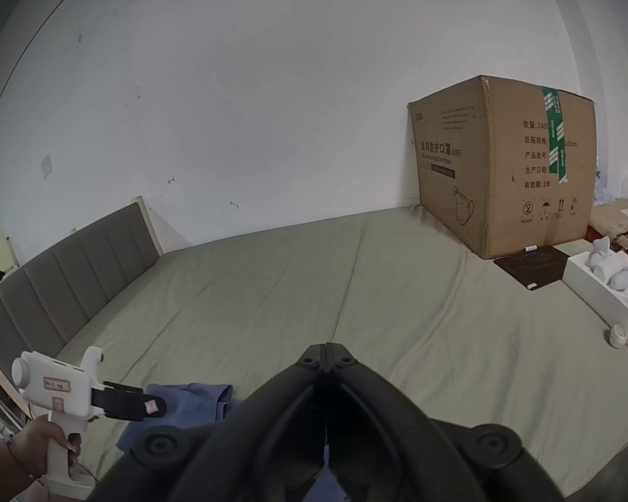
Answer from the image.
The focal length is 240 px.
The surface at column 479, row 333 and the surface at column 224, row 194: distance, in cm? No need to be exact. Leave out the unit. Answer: 118
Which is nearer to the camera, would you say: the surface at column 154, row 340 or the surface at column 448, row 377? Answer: surface at column 448, row 377
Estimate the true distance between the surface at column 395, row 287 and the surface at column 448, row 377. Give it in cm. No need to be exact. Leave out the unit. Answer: 27
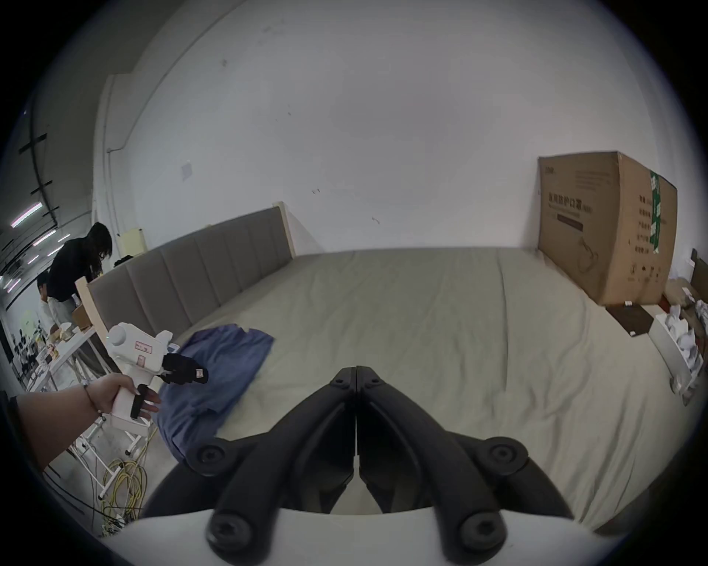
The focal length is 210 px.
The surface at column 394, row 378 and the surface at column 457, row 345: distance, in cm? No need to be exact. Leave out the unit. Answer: 15
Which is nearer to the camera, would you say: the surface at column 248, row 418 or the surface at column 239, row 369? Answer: surface at column 248, row 418
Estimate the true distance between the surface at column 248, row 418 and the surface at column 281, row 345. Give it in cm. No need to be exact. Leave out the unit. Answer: 20
